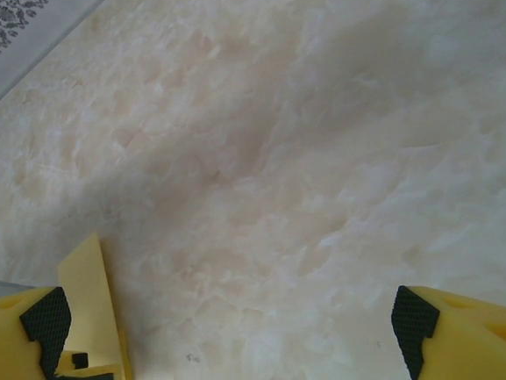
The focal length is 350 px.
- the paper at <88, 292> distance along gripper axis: 21.3 cm.
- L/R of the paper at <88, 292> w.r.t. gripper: Left.
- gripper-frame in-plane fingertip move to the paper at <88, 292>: Left by 15.5 cm; down by 20.8 cm.
